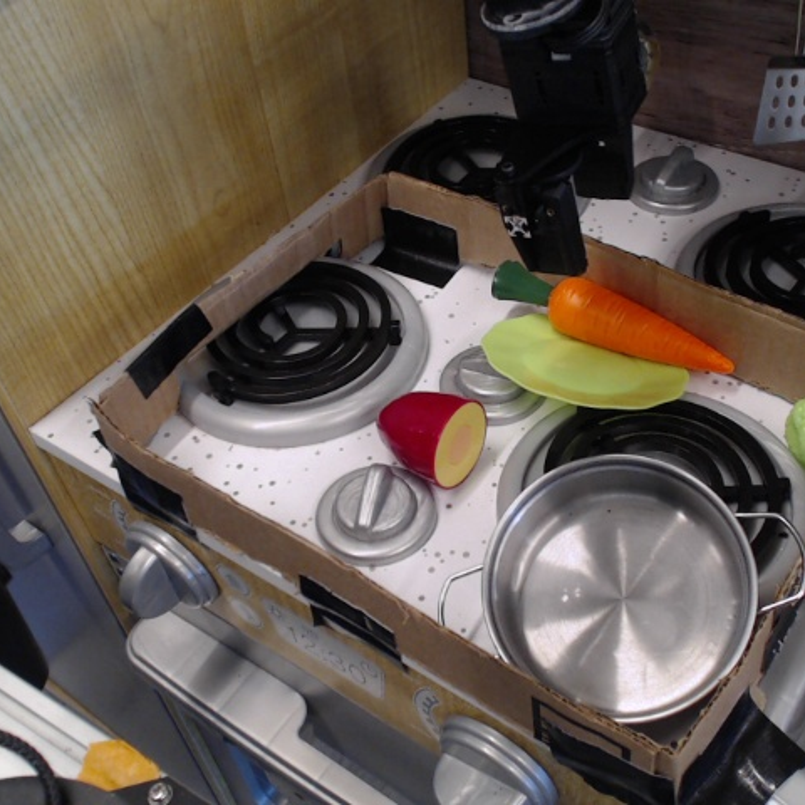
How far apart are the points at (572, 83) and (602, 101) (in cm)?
1.3
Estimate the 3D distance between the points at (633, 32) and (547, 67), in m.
0.035
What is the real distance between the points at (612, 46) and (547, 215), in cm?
6.9
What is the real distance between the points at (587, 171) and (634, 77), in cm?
7.9
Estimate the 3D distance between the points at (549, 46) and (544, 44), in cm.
0.2
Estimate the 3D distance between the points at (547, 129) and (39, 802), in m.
0.290
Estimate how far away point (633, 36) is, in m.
0.385
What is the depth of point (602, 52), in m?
0.371
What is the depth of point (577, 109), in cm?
39.5
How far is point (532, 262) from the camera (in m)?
0.442
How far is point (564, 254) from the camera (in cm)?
42.1
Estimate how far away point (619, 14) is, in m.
0.371
